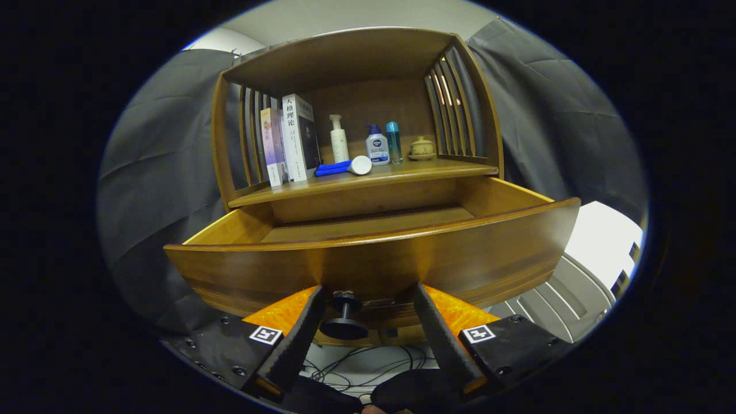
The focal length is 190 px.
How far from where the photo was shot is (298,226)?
17.55 inches

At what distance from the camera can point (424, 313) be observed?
0.353 feet

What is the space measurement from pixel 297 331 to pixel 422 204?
43.2cm

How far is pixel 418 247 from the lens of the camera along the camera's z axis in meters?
0.126

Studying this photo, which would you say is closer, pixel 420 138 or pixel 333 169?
pixel 333 169

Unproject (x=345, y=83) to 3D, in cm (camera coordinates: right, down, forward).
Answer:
(-9.6, -53.8, 51.1)

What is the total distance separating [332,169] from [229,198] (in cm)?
26.2

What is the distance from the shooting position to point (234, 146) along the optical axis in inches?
27.08

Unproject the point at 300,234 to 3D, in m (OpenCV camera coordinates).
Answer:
(-0.161, 0.050, 0.397)

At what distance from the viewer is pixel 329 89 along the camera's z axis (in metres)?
0.519

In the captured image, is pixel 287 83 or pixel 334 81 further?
pixel 334 81

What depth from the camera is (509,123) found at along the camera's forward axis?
0.694 metres

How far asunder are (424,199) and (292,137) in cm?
37.2

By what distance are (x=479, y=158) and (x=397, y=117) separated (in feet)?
1.188

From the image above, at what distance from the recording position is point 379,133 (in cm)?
48.5

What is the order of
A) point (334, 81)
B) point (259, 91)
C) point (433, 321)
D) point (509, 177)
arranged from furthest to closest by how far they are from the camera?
1. point (509, 177)
2. point (334, 81)
3. point (259, 91)
4. point (433, 321)

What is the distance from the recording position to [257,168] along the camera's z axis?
427 millimetres

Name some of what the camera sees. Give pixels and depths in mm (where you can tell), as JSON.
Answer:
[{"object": "dark drawer knob", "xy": [344, 315]}, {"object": "brown cabinet", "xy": [357, 114], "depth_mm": 558}, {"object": "white pump bottle", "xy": [338, 140], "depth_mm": 488}, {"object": "small lidded pot", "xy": [422, 148], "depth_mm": 505}, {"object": "white tube", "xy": [361, 165], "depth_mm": 330}, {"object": "blue-capped bottle", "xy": [376, 146], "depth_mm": 493}]
